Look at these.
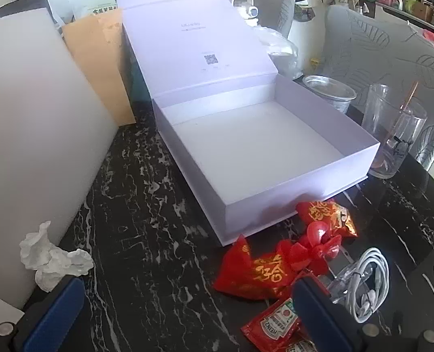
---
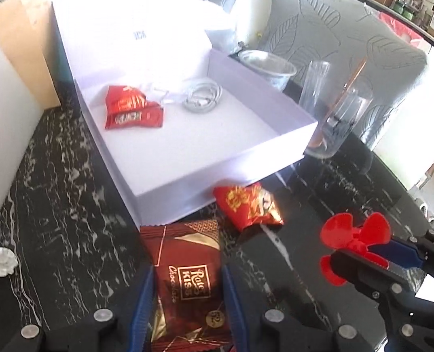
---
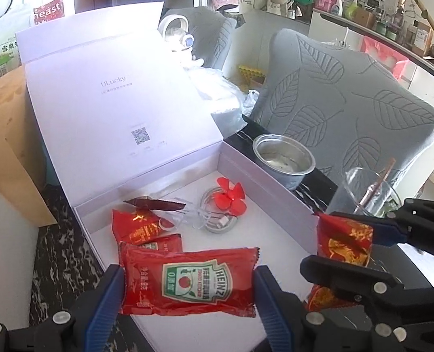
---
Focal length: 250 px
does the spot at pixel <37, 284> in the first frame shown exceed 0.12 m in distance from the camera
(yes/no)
Yes.
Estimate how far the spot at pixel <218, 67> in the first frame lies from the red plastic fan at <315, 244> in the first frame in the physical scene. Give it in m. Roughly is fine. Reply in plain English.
Straight-line distance, the red plastic fan at <315, 244> in the first frame to the spot at pixel <218, 67> in the first frame: 0.30 m.
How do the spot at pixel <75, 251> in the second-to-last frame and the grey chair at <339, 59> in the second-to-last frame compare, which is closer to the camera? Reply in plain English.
Of the two, the spot at pixel <75, 251> in the second-to-last frame and the grey chair at <339, 59> in the second-to-last frame, the one nearest the camera is the spot at pixel <75, 251> in the second-to-last frame.
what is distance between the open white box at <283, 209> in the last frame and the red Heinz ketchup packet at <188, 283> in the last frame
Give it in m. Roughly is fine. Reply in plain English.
The vector from the open white box at <283, 209> in the last frame to the red Heinz ketchup packet at <188, 283> in the last frame has a length of 0.23 m.
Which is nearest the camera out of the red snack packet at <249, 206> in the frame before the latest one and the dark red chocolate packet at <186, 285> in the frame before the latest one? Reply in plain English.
Between the red snack packet at <249, 206> in the frame before the latest one and the dark red chocolate packet at <186, 285> in the frame before the latest one, the lens is nearest to the dark red chocolate packet.
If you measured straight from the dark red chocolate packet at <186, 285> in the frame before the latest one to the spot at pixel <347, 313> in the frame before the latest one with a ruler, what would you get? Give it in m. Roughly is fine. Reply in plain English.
Measured in 3D, the distance from the dark red chocolate packet at <186, 285> in the frame before the latest one to the spot at pixel <347, 313> in the frame before the latest one is 0.19 m.
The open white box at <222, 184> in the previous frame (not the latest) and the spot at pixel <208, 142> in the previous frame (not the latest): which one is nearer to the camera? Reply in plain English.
Of the two, the open white box at <222, 184> in the previous frame (not the latest) and the spot at pixel <208, 142> in the previous frame (not the latest), the one nearest the camera is the open white box at <222, 184> in the previous frame (not the latest).
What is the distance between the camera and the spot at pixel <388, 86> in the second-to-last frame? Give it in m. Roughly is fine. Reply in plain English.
Looking through the camera, the spot at pixel <388, 86> in the second-to-last frame is about 0.42 m away.
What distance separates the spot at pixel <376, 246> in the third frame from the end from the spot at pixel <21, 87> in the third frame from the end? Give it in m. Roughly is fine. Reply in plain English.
The distance of the spot at pixel <376, 246> in the third frame from the end from the spot at pixel <21, 87> in the third frame from the end is about 0.42 m.
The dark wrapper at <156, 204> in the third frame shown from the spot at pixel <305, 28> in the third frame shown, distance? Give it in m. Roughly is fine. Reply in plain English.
The distance of the dark wrapper at <156, 204> in the third frame shown from the spot at pixel <305, 28> in the third frame shown is about 2.16 m.
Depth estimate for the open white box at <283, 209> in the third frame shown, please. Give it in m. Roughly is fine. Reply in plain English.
The range from the camera to the open white box at <283, 209> in the third frame shown is 0.31 m.
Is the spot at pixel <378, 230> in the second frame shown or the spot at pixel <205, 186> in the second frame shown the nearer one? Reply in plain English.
In the depth comparison of the spot at pixel <378, 230> in the second frame shown and the spot at pixel <205, 186> in the second frame shown, the closer one is the spot at pixel <378, 230> in the second frame shown.
